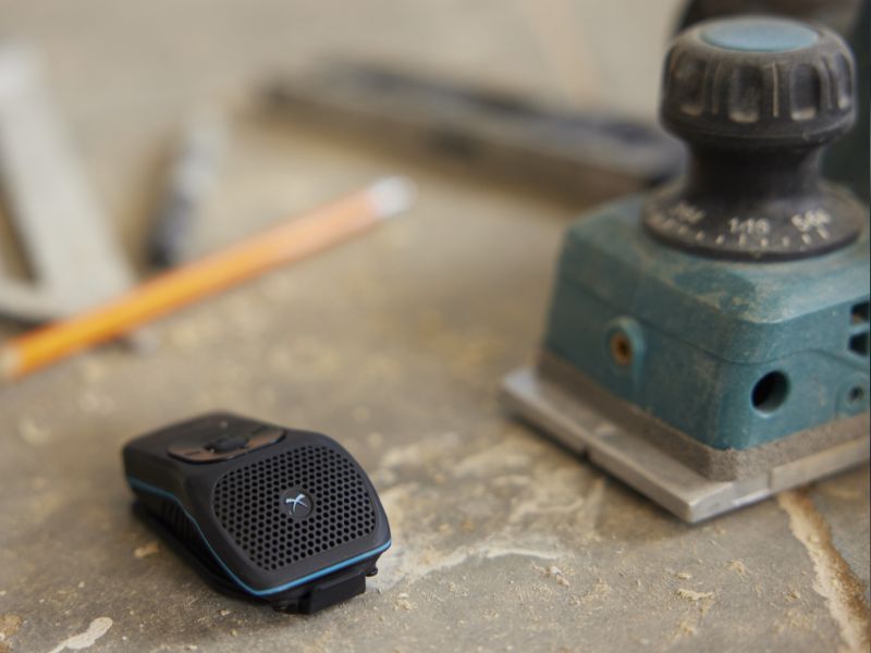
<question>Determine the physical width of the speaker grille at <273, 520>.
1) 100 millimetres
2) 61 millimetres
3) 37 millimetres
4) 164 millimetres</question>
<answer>3)</answer>
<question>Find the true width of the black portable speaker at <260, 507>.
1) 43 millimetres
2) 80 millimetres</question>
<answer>1)</answer>
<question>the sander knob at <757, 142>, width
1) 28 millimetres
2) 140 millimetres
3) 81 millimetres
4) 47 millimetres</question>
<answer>4)</answer>
